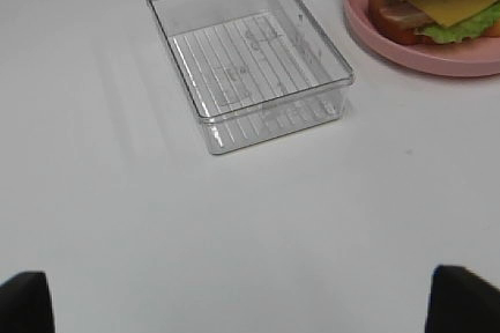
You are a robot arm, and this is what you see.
what sideways move puts the gripper in line with the plate at x=472, y=63, in centimeters?
right 20.8 centimetres
fingertips to the plate at x=472, y=63, forward component along the approach axis only, in centimeters?
38.8 centimetres
